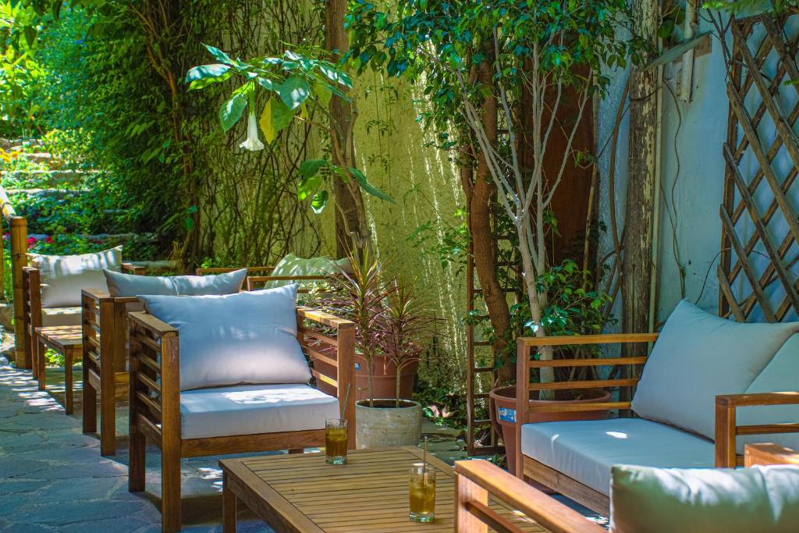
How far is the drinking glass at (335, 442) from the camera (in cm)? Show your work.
Opposite edges: (336, 419), (336, 465)
Actual span ≈ 13.9 cm
Apparent span = 465 - 419 = 46 px
Focal length ≈ 950 px
Depth = focal length · actual span / apparent span = 950 · 13.9 / 46 = 287.1 cm
